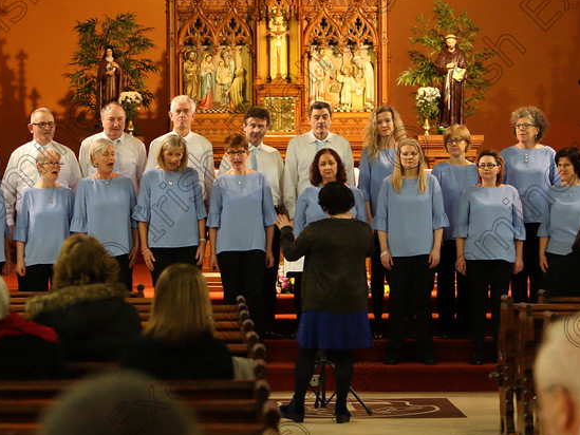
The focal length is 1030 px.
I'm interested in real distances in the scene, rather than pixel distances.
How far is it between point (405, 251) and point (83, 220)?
1.83 metres

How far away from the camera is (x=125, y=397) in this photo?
1087 mm

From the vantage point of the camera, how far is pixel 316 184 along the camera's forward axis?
18.6ft

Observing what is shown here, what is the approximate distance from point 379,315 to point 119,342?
3171mm

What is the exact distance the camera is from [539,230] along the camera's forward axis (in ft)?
20.2

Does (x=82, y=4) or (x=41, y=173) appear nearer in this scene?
(x=41, y=173)

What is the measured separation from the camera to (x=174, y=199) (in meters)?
5.80

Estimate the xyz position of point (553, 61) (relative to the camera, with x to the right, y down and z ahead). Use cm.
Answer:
(281, -167, 1110)

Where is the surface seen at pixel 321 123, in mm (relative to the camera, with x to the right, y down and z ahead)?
(189, -565, 6179)

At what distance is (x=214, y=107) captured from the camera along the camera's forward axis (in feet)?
29.6

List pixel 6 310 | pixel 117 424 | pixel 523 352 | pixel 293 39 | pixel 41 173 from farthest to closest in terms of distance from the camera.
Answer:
1. pixel 293 39
2. pixel 41 173
3. pixel 523 352
4. pixel 6 310
5. pixel 117 424

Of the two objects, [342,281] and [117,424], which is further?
[342,281]

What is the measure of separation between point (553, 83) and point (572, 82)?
21cm

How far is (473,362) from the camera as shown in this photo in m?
6.14

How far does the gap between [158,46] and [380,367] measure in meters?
5.75

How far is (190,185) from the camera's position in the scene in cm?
584

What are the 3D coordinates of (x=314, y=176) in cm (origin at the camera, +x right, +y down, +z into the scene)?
(13, -22, 564)

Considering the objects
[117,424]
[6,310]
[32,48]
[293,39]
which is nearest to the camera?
[117,424]

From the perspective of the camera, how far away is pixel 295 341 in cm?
622

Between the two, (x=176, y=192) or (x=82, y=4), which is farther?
(x=82, y=4)

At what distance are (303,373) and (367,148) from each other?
5.64ft

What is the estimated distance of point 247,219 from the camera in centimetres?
585

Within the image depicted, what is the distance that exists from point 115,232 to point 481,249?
2.08 m
